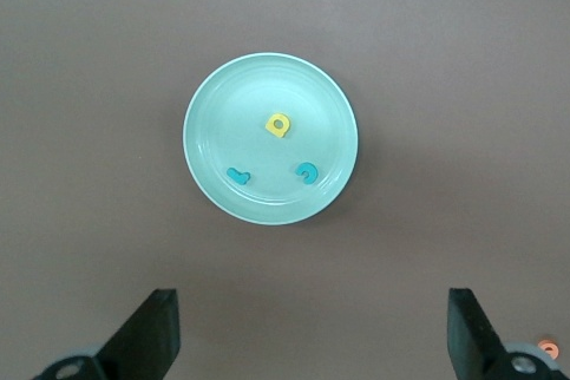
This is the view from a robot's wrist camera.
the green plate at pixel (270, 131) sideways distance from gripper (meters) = left: 0.075
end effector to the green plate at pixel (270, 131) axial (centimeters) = 37.0
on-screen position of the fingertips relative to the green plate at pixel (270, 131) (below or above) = below
